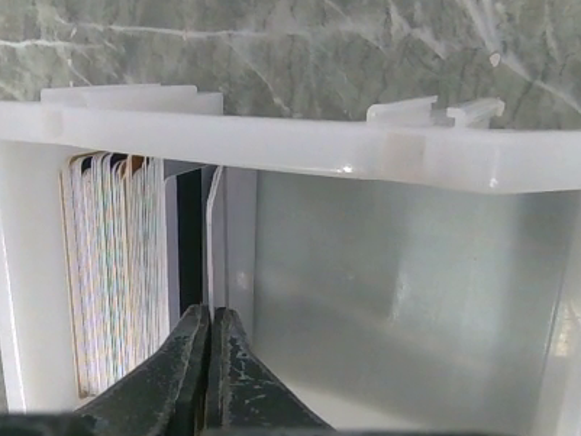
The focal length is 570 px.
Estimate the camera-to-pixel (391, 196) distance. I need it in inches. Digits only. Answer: 7.5
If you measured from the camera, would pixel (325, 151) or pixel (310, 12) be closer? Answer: pixel (325, 151)
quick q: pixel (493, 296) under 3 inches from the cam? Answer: No
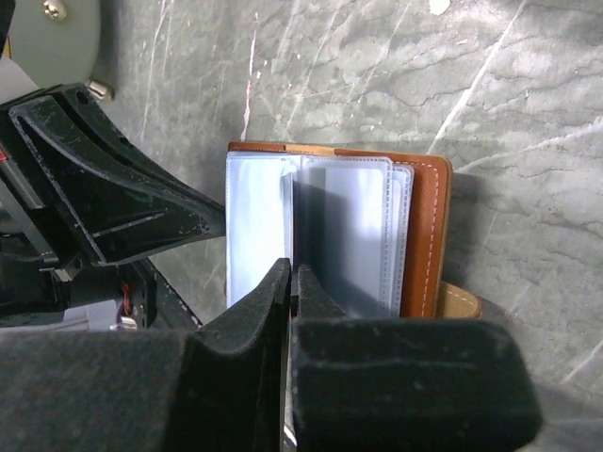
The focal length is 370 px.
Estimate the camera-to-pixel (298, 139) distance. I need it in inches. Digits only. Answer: 7.4
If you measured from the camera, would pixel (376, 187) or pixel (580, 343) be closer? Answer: pixel (580, 343)
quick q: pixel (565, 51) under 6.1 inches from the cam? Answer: Yes
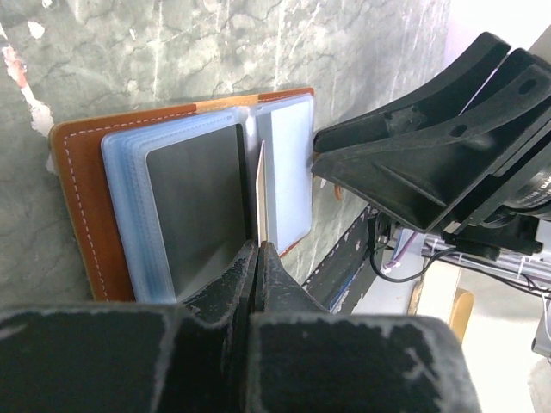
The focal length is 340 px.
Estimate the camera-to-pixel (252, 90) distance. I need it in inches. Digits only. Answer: 6.9
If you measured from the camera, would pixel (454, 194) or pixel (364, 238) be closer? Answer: pixel (454, 194)
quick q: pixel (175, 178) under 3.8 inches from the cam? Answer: No
